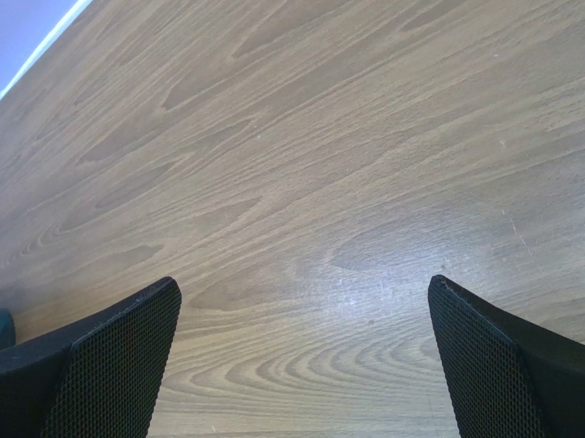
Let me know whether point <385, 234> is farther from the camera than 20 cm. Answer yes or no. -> Yes
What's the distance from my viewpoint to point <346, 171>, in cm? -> About 30.7 cm
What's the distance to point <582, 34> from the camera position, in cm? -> About 22.1 cm
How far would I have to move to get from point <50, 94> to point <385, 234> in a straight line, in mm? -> About 611 mm
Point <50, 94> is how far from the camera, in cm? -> About 67.3 cm
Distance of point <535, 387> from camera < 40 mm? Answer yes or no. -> No
